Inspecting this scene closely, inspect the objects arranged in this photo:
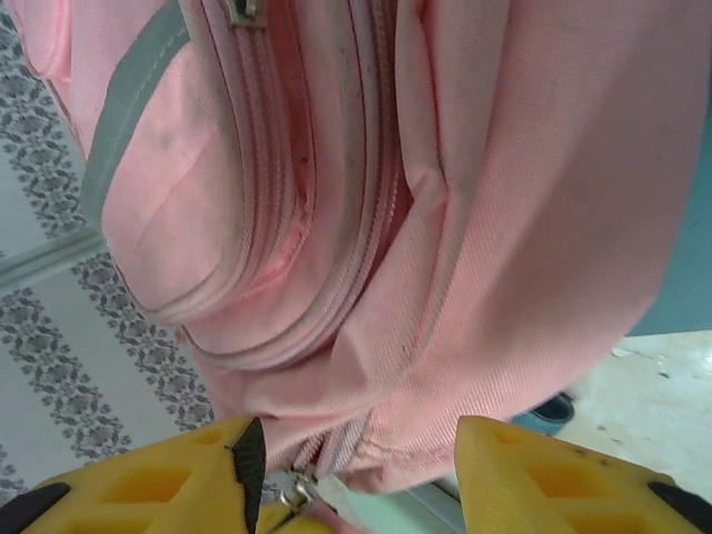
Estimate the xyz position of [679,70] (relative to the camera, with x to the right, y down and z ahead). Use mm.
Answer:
(79, -48, 106)

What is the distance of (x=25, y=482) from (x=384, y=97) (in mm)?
781

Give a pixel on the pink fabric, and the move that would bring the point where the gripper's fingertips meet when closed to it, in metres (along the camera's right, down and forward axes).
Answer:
(445,223), offset (0.021, -0.047, 0.016)

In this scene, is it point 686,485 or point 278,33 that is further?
point 686,485

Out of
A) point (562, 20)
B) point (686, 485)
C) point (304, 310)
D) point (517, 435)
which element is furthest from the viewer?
point (686, 485)

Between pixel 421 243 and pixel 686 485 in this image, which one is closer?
pixel 421 243

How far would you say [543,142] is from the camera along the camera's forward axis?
0.354 feet

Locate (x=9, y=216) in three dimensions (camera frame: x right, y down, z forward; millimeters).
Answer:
(-519, -75, 640)

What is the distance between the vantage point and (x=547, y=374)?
0.126m

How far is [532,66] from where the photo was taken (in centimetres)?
10.3

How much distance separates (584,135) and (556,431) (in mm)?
170

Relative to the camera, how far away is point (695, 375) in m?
0.166

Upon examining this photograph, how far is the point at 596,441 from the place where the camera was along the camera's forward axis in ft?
0.717

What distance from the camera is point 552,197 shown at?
4.41 inches

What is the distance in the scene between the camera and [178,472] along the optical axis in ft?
0.230

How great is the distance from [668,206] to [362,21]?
0.310 ft

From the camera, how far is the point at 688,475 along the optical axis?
19.0cm

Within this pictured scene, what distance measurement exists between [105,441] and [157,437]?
2.94 inches
